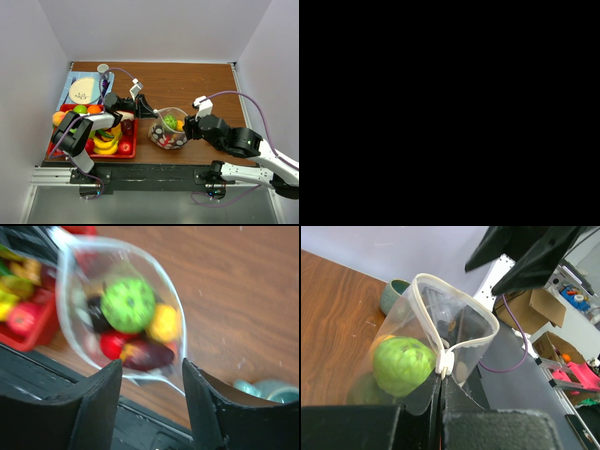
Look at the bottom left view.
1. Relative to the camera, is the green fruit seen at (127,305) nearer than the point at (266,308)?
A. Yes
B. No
A
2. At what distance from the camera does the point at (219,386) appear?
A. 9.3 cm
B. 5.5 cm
A
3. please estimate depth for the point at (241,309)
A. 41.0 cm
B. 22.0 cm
A
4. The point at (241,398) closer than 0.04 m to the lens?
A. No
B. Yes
A
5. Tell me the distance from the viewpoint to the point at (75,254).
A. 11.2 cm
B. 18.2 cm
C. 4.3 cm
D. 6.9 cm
B
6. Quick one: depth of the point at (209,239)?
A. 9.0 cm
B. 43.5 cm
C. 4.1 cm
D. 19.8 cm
B
